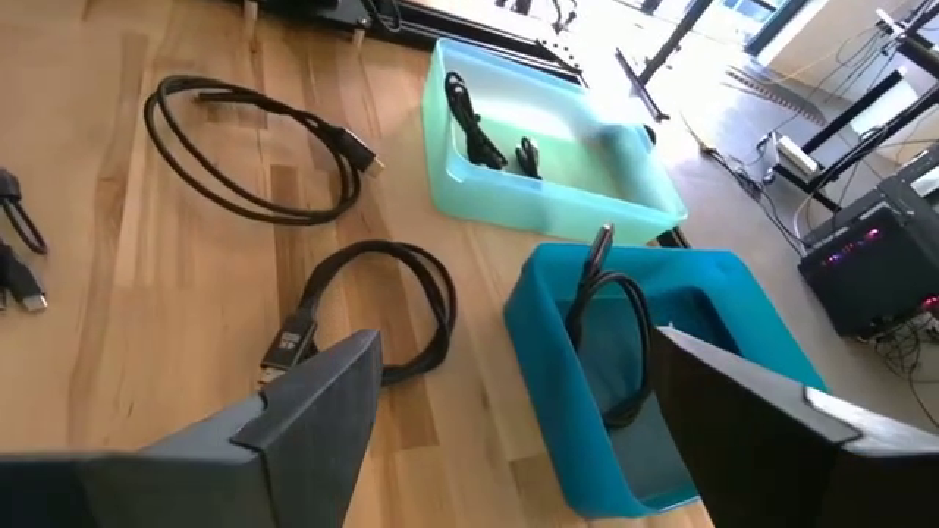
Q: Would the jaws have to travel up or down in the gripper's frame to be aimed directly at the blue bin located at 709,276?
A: Down.
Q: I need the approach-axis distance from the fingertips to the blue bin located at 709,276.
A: Approximately 13.6 inches.
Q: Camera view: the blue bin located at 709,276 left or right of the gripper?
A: Right.
